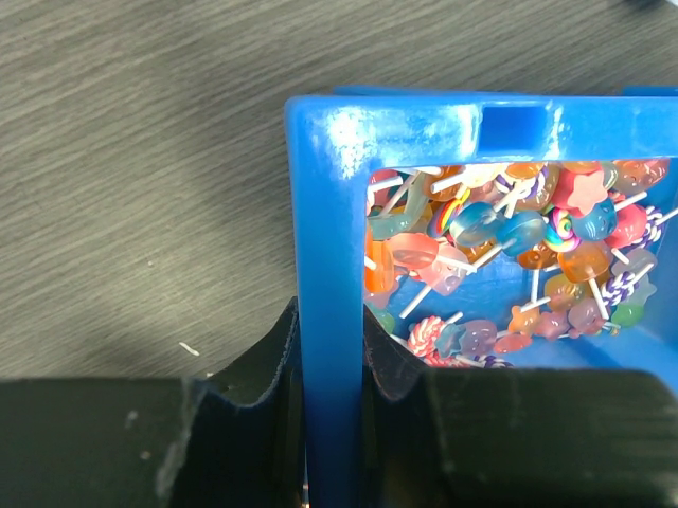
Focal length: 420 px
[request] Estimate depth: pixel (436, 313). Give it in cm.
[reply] Roughly 21.3 centimetres.
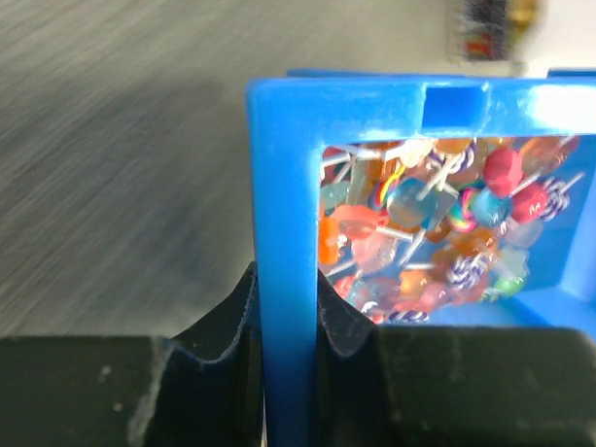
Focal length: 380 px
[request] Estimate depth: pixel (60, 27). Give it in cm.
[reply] Roughly 12.0 centimetres.
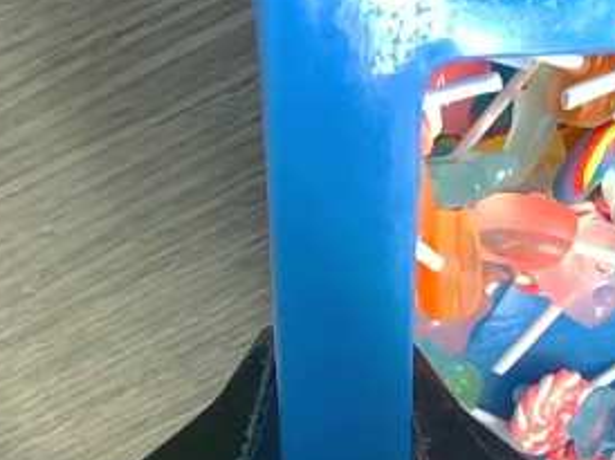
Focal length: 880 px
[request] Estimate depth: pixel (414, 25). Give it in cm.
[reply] Roughly 7.2 centimetres.
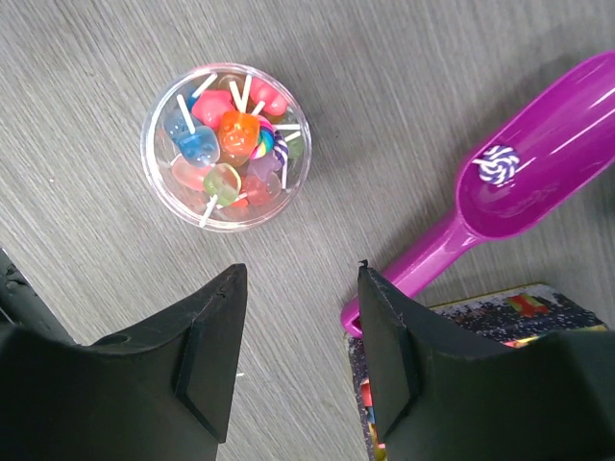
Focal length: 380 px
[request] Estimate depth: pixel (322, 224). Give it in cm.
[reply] Roughly 26.3 centimetres.
